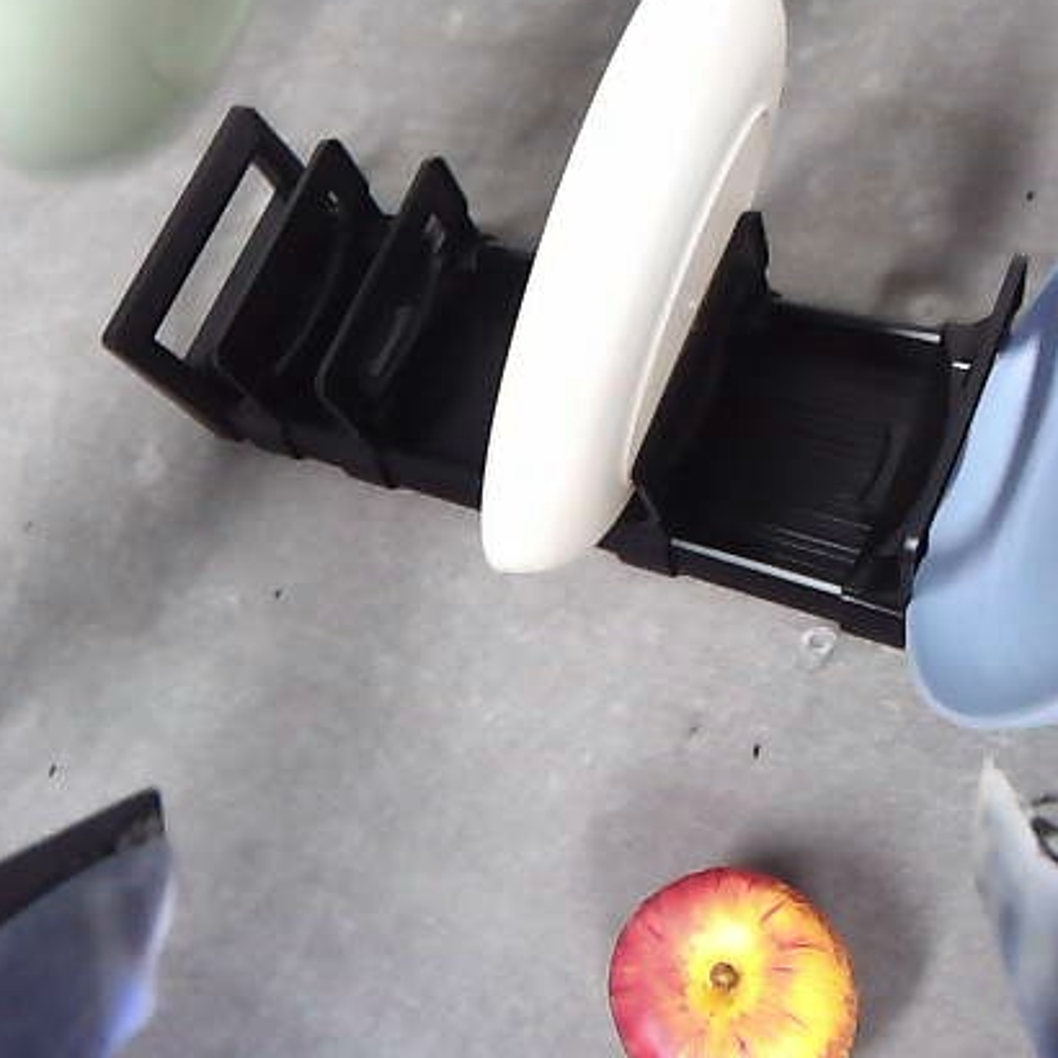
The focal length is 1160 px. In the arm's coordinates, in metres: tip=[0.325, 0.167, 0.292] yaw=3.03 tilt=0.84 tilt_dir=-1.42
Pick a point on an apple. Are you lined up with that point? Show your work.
Apple: at (734, 994)
Spot straight below the gripper: (792, 1006)
Offset right in the picture ≈ -0.016 m
Offset up in the picture ≈ 0.003 m
Picture right, in the arm's axes = (cos(yaw), sin(yaw)) = (cos(3.03), sin(3.03)) = (-0.994, 0.111)
Picture up, in the arm's axes = (-sin(yaw), cos(yaw)) = (-0.111, -0.994)
Move = offset right · picture right + offset up · picture up = -0.016 · (-0.994, 0.111) + 0.003 · (-0.111, -0.994) = (0.016, -0.005) m
Target = tip + move = (0.325, 0.167) + (0.016, -0.005) = (0.341, 0.162) m
Length of the move = √(0.016² + (-0.005)²) = 0.017 m
Lined up (within 0.02 m)? 0.017 < 0.02, so yes
